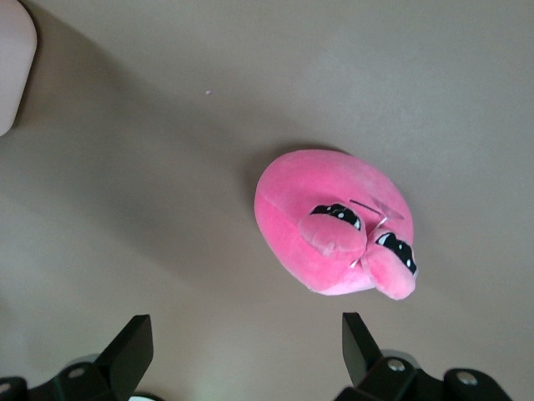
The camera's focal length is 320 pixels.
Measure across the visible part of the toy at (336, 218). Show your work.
Actual size ≈ 15.0 cm
Endpoints: (331, 294), (341, 153)
Size in the image = √((341 - 331)² + (294 - 153)²) = 141 px
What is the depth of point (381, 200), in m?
0.32
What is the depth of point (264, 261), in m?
0.48
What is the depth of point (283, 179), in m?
0.34
